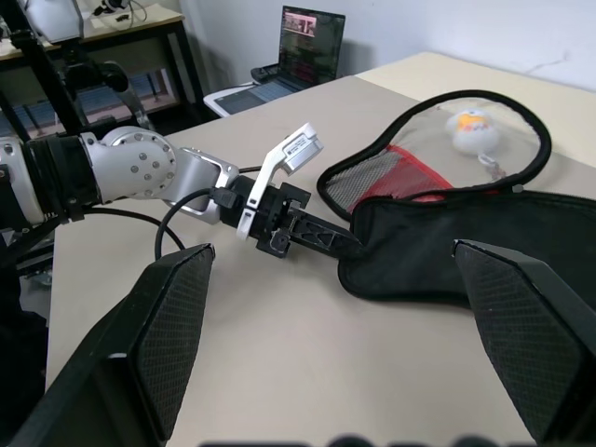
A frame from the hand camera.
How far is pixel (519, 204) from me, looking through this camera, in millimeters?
358 mm
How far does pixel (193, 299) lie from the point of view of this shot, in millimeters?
87 mm
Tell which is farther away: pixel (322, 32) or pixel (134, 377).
Pixel (322, 32)
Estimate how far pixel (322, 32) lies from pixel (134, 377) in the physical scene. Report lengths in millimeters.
1021 mm
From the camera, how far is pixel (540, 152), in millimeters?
389 mm
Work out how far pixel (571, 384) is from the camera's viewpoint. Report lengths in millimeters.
60 mm
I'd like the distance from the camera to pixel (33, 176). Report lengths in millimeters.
251 mm
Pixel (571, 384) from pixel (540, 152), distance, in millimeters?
408 mm
